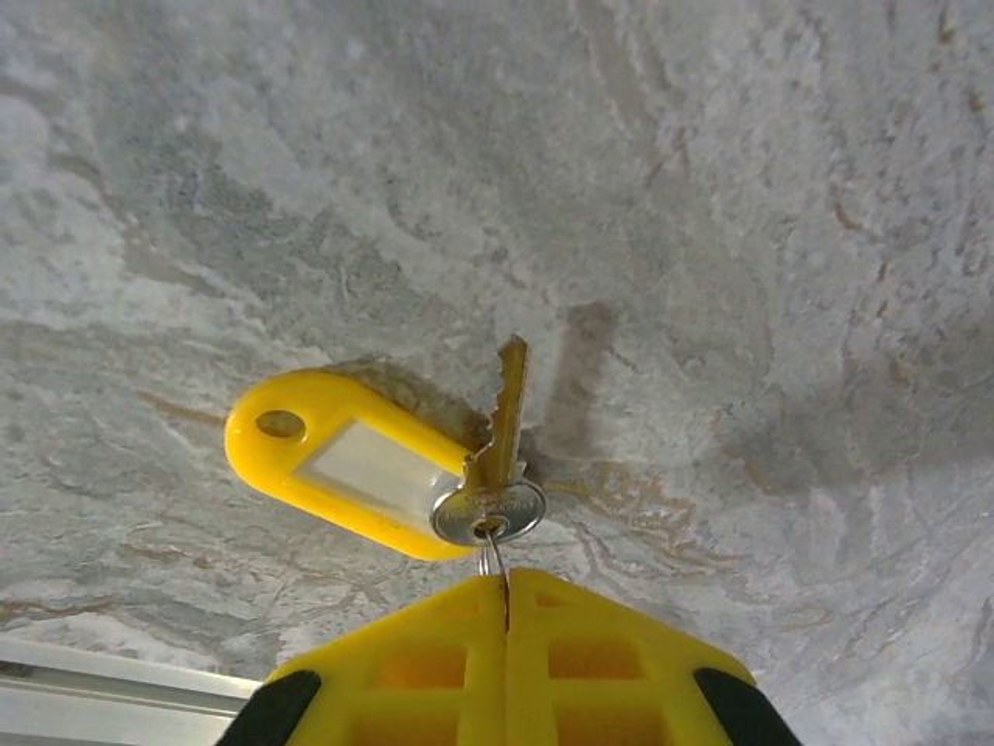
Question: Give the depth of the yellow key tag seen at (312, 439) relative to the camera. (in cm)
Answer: around 8.1 centimetres

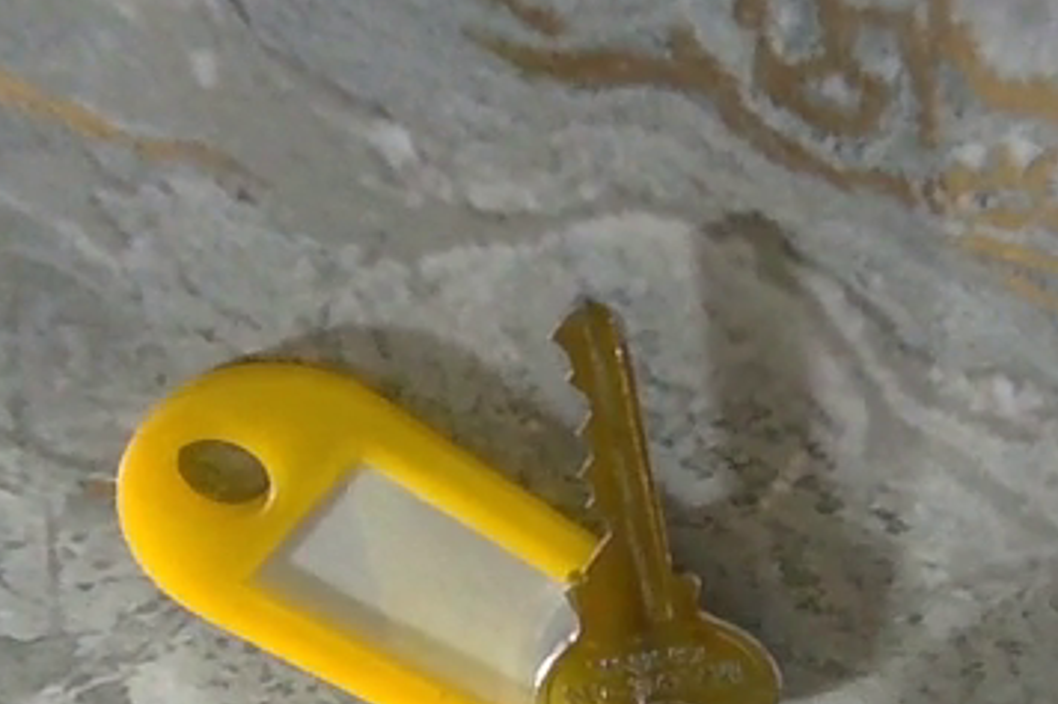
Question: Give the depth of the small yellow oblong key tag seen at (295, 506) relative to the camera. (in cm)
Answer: around 7.8 centimetres

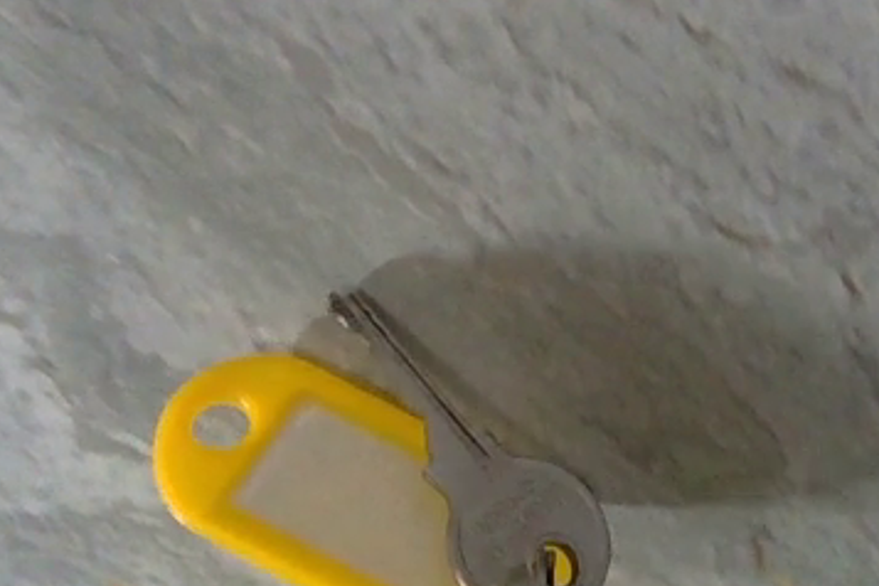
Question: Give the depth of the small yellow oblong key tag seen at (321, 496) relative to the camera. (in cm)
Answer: around 10.7 centimetres

